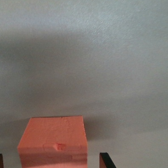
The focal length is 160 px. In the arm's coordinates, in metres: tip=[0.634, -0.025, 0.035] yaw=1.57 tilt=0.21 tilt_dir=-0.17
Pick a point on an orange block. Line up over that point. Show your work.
Orange block: pixel (55, 160)
Spot straight below the gripper: (51, 156)
Error right in the image ~ 0.006 m
Error up in the image ~ 0.013 m (measured in the arm's xy plane; from this camera angle, the point appears below the landing spot)
Image right, in the arm's axes = (cos(yaw), sin(yaw)) = (cos(1.57), sin(1.57)) = (0.001, 1.000)
Image up, in the arm's axes = (-sin(yaw), cos(yaw)) = (-1.000, 0.001)
Move = error right * image right + error up * image up = 0.006 * (0.001, 1.000) + 0.013 * (-1.000, 0.001) = (-0.013, 0.006) m
Target = tip + move = (0.634, -0.025) + (-0.013, 0.006) = (0.621, -0.019) m
Distance to move = sqrt((-0.013)**2 + 0.006**2) = 0.014 m
Lined up before the move (within 0.02 m)? 0.014 < 0.02, so yes
